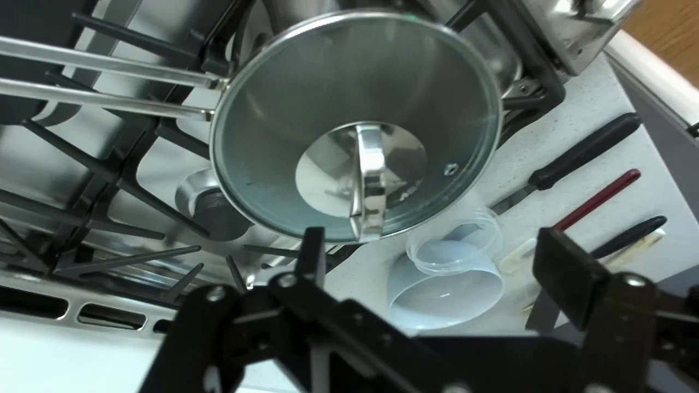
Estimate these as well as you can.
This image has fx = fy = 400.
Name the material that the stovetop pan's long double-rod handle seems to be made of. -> Shiny metal
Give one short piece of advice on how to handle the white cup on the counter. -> Grip it gently around its sides so that it doesn't get crushed or tip over.
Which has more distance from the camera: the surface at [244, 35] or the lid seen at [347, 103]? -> surface at [244, 35]
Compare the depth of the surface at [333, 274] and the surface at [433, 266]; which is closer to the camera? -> surface at [433, 266]
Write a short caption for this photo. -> Covered pot on a gas stove
